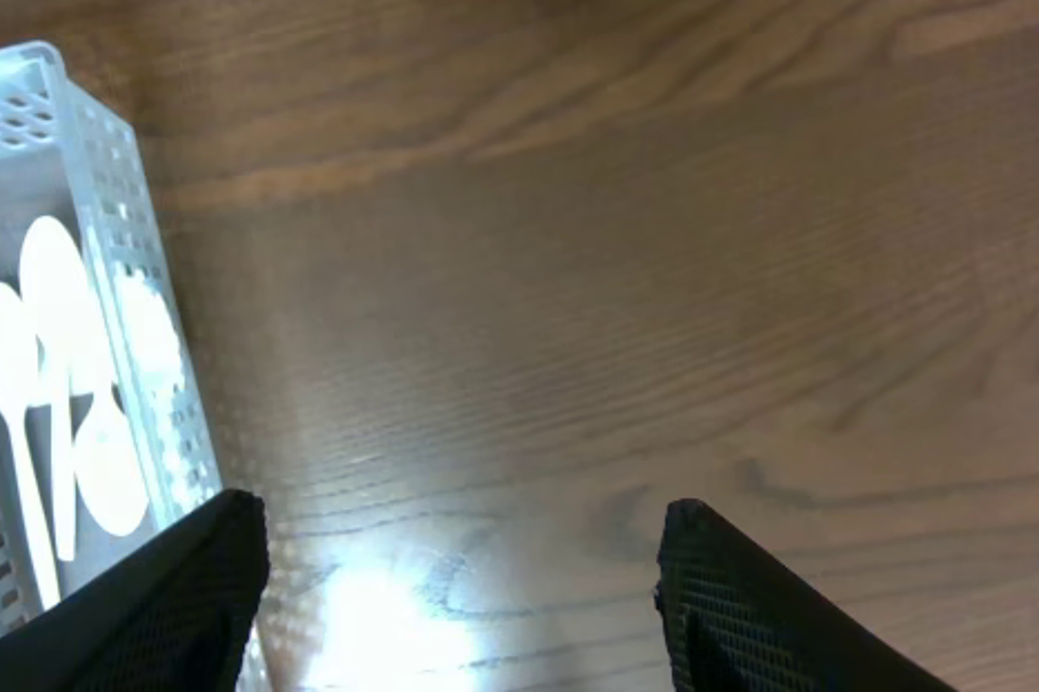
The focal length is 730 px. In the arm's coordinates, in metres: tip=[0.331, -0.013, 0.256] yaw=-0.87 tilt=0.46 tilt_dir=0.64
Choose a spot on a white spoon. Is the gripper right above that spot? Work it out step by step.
White spoon: at (3, 354)
Going straight down, the gripper lands at: (445, 375)
Gap right in the picture ≈ -0.215 m
Gap up in the picture ≈ 0.010 m
Picture right, in the arm's axes = (cos(yaw), sin(yaw)) = (cos(-0.87), sin(-0.87)) = (0.645, -0.764)
Picture up, in the arm's axes = (-sin(yaw), cos(yaw)) = (0.764, 0.645)
Move = gap right × picture right + gap up × picture up = -0.215 × (0.645, -0.764) + 0.010 × (0.764, 0.645) = (-0.131, 0.171) m
New position = tip + move = (0.331, -0.013) + (-0.131, 0.171) = (0.200, 0.158) m
Distance to move = √((-0.131)² + 0.171²) = 0.215 m
Lined up (within 0.02 m)? 0.215 ≥ 0.02, so no
